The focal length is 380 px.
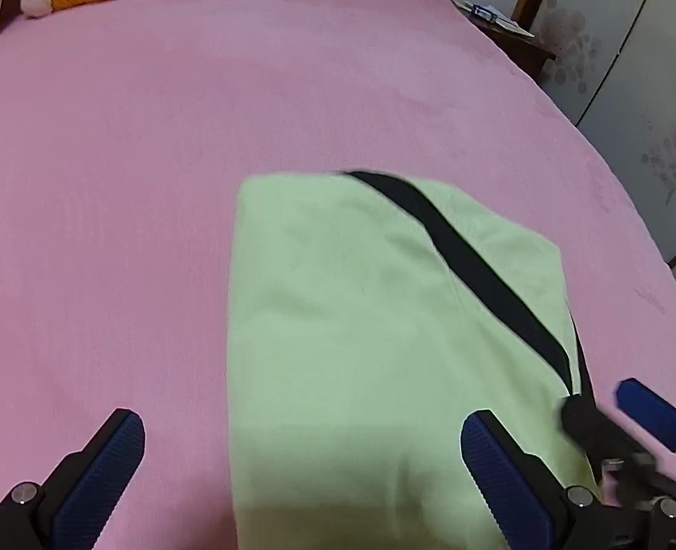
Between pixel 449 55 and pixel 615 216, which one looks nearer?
pixel 615 216

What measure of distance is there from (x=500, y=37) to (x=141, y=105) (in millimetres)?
1410

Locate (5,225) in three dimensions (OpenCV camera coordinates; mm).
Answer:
(-317, -56, 260)

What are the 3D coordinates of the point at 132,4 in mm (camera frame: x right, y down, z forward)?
(-476, -684, 658)

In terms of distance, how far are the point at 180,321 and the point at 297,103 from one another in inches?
12.61

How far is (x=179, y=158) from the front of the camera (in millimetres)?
346

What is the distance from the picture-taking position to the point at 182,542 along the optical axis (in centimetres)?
16.3

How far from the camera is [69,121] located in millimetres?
363

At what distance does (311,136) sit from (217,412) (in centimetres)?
30.6

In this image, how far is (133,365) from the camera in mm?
219

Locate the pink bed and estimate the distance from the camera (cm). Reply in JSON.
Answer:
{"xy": [55, 227], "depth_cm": 26.9}

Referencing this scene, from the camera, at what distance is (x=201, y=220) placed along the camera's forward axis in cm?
30.2

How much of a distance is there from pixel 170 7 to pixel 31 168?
0.59 m

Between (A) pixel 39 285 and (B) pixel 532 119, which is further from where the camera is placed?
(B) pixel 532 119

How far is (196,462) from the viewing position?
194 millimetres

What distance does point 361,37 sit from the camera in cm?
63.8

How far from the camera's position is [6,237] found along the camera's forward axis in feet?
0.83

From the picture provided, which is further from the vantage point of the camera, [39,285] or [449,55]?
[449,55]

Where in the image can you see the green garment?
(362, 381)
